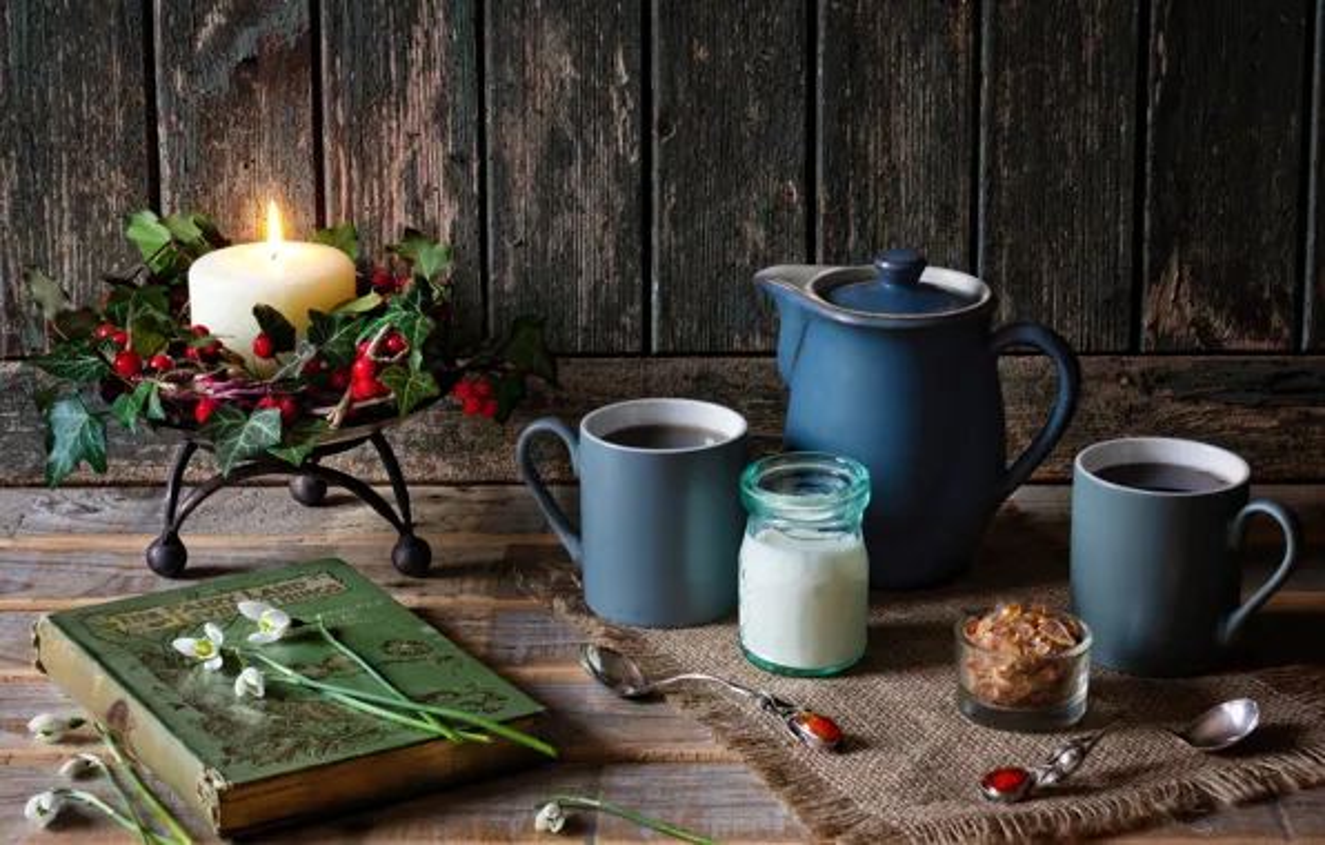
Tell me if the glass milk jar located at x=803, y=563 is wider than 0.4 ft. -> nope
Would a ruler show the blue ceramic teapot located at x=908, y=401 as wider than 0.4 ft? -> yep
